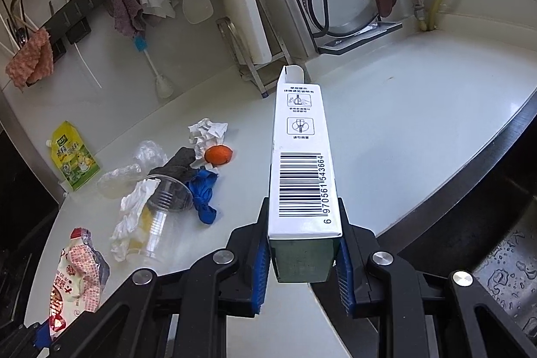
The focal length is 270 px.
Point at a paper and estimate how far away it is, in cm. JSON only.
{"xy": [208, 133], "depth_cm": 37.1}
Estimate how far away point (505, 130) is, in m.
0.219
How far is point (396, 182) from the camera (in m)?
0.230
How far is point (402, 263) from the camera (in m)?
0.073
